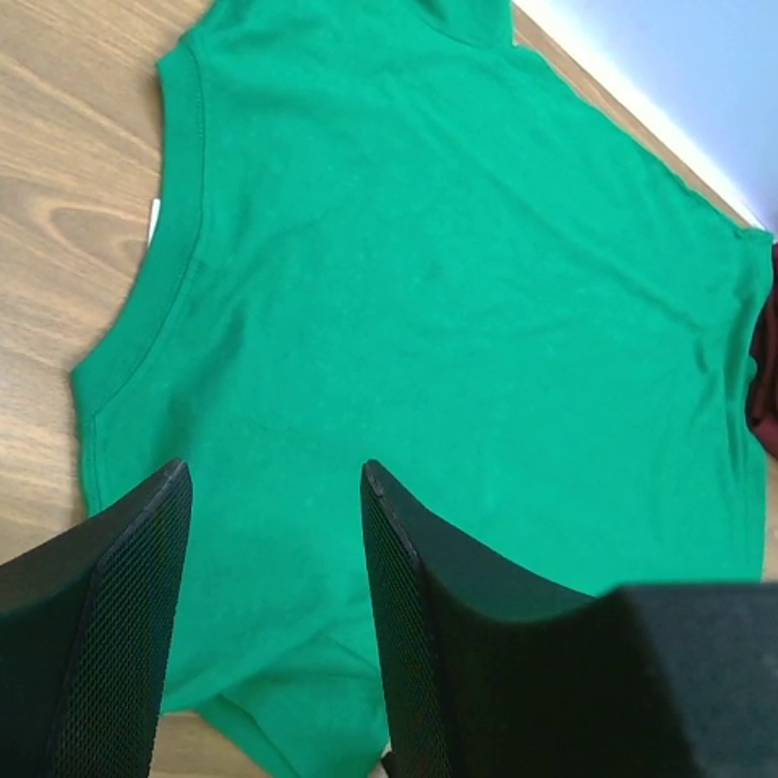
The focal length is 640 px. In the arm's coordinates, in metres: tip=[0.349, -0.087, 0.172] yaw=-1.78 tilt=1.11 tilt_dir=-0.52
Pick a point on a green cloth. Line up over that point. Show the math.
Green cloth: pixel (418, 266)
Spot straight below the gripper: (100, 483)
Error right in the image ≈ 0.187 m
Error up in the image ≈ 0.133 m
Image right, in the arm's axes = (cos(yaw), sin(yaw)) = (cos(-1.78), sin(-1.78)) = (-0.208, -0.978)
Image up, in the arm's axes = (-sin(yaw), cos(yaw)) = (0.978, -0.208)
Move = error right × image right + error up × image up = 0.187 × (-0.208, -0.978) + 0.133 × (0.978, -0.208) = (0.091, -0.211) m
New position = tip + move = (0.349, -0.087) + (0.091, -0.211) = (0.440, -0.298) m
Length of the move = √(0.091² + (-0.211)²) = 0.230 m
Lined up before the move (within 0.02 m)? 0.230 ≥ 0.02, so no
